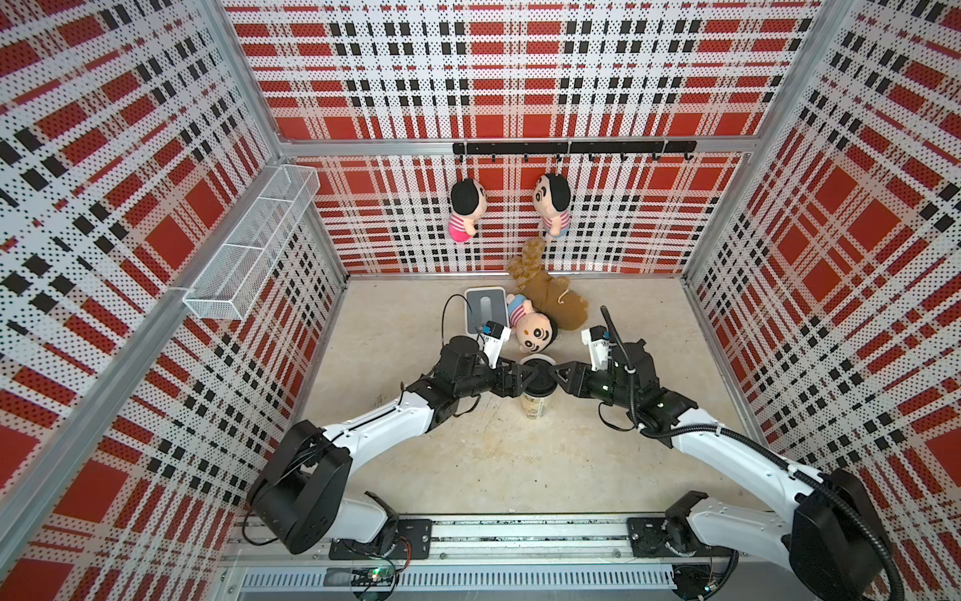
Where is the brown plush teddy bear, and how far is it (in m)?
(549, 294), 1.034 m
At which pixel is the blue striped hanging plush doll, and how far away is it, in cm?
(551, 194), 93.3 cm
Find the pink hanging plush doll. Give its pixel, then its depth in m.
(467, 199), 0.959 m
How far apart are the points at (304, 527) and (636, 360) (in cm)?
51.5
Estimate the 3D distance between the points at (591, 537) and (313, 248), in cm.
106.8
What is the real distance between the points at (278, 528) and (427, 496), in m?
0.427
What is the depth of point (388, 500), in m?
0.795
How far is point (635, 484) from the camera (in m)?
0.826
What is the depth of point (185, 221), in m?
0.663
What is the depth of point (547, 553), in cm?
74.1
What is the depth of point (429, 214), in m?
1.110
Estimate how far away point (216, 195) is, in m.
0.737
